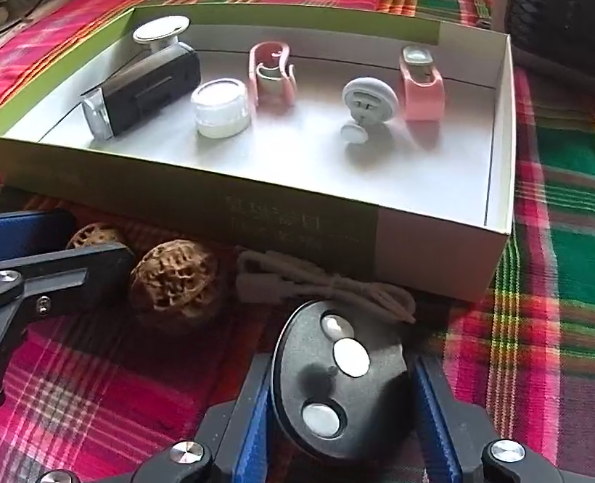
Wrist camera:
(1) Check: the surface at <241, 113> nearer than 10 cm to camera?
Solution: No.
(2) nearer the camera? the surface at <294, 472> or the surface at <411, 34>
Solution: The surface at <294, 472>.
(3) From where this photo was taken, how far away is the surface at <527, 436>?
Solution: 10.8 cm.
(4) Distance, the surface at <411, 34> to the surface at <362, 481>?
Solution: 21.0 cm.
